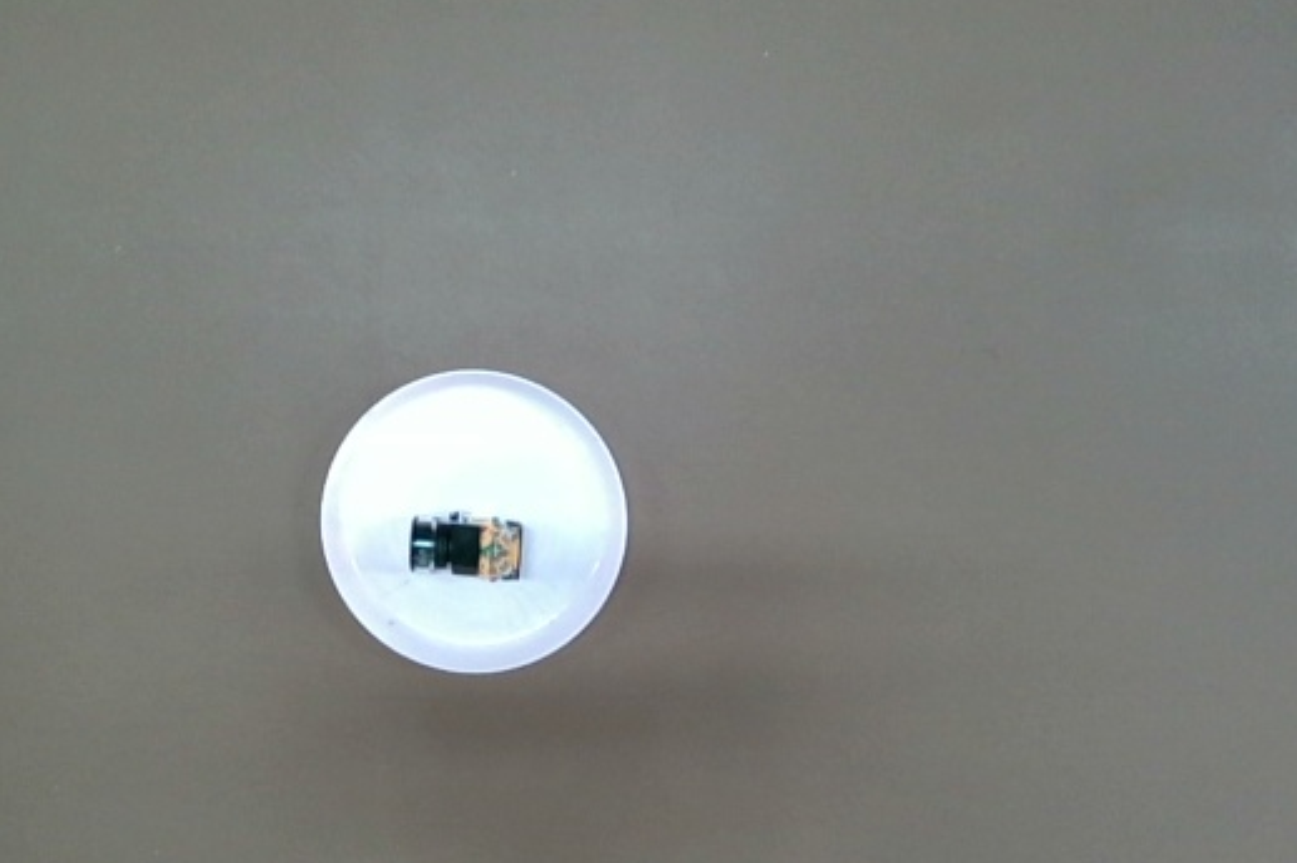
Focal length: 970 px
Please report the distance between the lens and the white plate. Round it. roughly 59 cm
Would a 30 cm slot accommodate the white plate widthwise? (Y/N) Y
